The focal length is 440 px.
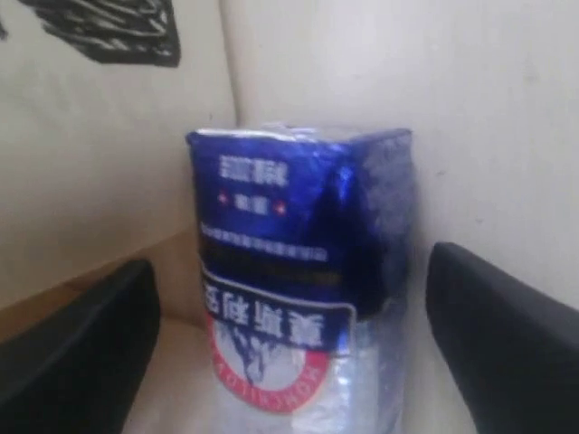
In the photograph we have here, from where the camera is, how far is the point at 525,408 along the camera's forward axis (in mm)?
65

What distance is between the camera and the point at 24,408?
61mm

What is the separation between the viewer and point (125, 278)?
0.108 meters

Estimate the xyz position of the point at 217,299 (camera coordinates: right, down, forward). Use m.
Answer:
(-0.017, 0.025, 0.109)

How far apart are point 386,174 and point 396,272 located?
24 mm

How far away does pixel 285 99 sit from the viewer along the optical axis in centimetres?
14.3

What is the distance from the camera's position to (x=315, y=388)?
9.7cm

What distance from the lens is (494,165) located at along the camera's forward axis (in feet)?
0.360

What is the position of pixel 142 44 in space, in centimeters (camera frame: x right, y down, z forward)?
(-3.6, -3.8, 11.1)

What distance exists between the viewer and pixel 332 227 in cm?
9.0

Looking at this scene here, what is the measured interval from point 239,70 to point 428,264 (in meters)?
0.087

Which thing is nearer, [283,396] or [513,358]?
[513,358]

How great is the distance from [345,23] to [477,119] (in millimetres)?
46

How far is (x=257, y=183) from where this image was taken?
98mm

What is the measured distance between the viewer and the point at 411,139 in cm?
11.7

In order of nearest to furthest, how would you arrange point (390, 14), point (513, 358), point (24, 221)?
point (513, 358) < point (24, 221) < point (390, 14)

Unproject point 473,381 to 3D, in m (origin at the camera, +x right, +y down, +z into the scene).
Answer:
(0.034, 0.034, 0.082)

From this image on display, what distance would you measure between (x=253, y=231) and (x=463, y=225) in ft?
0.182

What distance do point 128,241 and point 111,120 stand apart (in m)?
0.034

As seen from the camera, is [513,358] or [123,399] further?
[123,399]

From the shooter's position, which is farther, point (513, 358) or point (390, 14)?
point (390, 14)

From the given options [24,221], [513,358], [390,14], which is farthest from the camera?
[390,14]

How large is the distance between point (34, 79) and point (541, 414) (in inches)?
4.06
